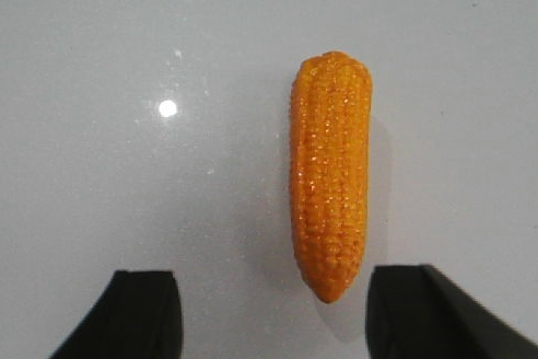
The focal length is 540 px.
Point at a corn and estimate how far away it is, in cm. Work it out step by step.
Position in the image: (331, 93)
Endpoints: (328, 302), (331, 52)
Apparent span = √((331 - 328)² + (302 - 52)²) = 250 px
Real span ≈ 13.3 cm
Distance = focal length × real span / apparent span = 540 × 13.3 / 250 = 28.7 cm
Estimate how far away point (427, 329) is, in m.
0.09
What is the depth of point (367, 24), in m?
0.35
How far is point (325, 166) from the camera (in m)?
0.27
